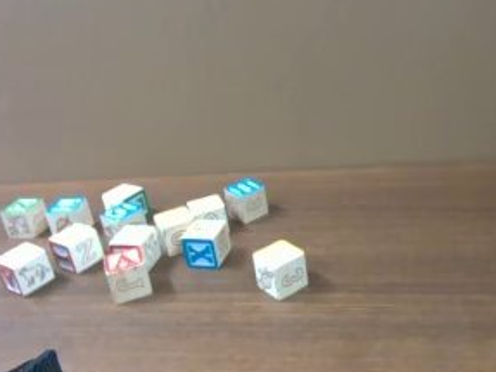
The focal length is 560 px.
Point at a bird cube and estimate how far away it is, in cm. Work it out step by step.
Location: (75, 243)
Edge pixels: (67, 226), (85, 268)
Size in the image = √((85 − 67)² + (268 − 226)²) = 46 px
Actual size ≈ 3.8 cm
Depth = focal length × actual size / size in the image = 560 × 3.8 / 46 = 46.3 cm
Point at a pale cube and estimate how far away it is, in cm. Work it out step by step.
Location: (25, 211)
Edge pixels: (3, 221), (46, 215)
Size in the image = √((46 − 3)² + (221 − 215)²) = 43 px
Actual size ≈ 4.1 cm
Depth = focal length × actual size / size in the image = 560 × 4.1 / 43 = 53.4 cm
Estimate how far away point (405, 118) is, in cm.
60.7
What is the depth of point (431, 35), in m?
0.564
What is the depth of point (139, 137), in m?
0.649
